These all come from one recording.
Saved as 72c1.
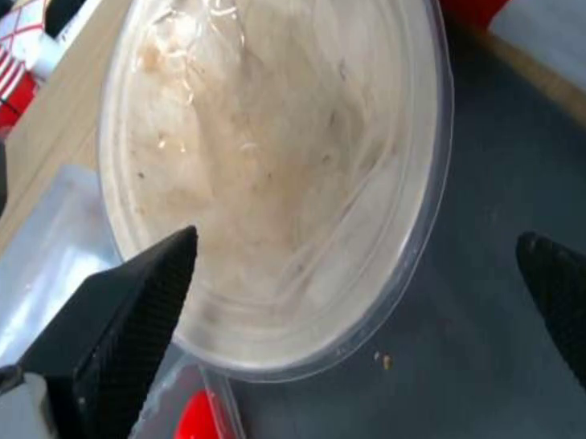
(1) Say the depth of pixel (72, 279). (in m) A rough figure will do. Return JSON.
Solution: {"result_m": 0.24}
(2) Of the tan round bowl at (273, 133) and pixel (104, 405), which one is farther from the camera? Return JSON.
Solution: {"result": "tan round bowl at (273, 133)"}
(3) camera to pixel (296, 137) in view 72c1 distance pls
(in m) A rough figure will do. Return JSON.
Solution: {"result_m": 0.21}
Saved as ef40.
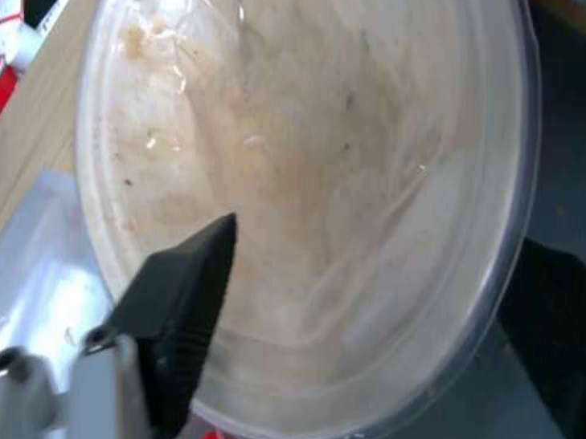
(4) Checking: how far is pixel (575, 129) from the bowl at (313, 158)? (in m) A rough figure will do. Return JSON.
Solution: {"result_m": 0.10}
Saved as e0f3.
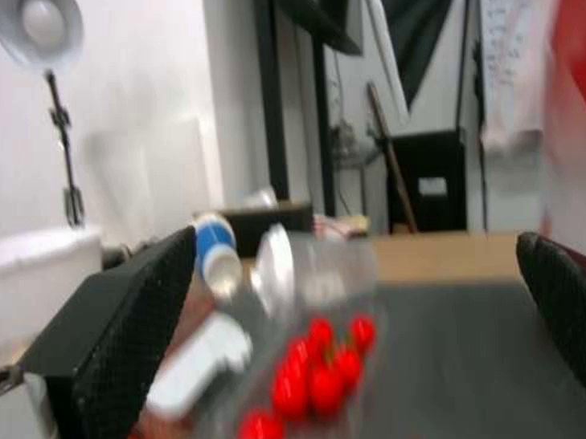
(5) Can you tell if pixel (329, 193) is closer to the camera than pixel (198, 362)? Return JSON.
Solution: {"result": false}
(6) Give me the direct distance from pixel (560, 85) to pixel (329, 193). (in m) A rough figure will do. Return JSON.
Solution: {"result_m": 1.25}
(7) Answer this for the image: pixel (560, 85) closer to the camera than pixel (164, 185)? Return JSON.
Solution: {"result": true}
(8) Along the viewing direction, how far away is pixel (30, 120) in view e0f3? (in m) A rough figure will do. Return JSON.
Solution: {"result_m": 1.08}
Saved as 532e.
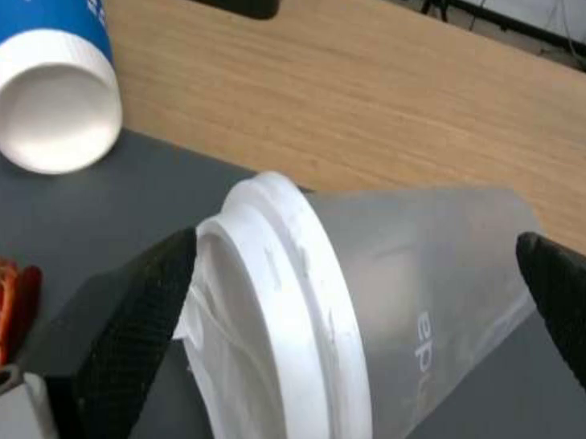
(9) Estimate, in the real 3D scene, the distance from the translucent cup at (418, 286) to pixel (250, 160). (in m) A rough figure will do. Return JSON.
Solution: {"result_m": 0.15}
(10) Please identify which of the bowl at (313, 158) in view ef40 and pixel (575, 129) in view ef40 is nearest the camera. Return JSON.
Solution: {"result": "pixel (575, 129) in view ef40"}
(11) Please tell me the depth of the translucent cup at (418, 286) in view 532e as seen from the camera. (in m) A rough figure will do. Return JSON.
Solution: {"result_m": 0.12}
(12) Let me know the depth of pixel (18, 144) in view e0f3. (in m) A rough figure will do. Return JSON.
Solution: {"result_m": 1.11}
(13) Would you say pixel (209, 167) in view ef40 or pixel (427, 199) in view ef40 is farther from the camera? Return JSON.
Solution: {"result": "pixel (209, 167) in view ef40"}
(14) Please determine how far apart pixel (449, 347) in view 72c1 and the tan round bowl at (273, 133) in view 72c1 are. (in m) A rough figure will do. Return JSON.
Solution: {"result_m": 0.12}
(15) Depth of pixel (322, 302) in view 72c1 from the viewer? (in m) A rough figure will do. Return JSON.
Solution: {"result_m": 0.12}
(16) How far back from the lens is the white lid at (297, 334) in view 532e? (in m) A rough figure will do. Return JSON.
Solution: {"result_m": 0.09}
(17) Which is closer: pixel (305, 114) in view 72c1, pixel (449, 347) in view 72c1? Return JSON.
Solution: {"result": "pixel (449, 347) in view 72c1"}
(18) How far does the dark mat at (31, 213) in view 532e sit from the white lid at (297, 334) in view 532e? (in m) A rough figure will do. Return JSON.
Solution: {"result_m": 0.17}
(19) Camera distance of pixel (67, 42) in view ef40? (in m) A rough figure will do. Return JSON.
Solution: {"result_m": 0.41}
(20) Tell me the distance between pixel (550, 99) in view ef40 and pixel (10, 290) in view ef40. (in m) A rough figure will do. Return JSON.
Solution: {"result_m": 0.25}
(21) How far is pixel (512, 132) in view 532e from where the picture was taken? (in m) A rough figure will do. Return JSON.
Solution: {"result_m": 0.32}
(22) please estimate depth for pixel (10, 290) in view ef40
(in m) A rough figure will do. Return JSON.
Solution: {"result_m": 0.20}
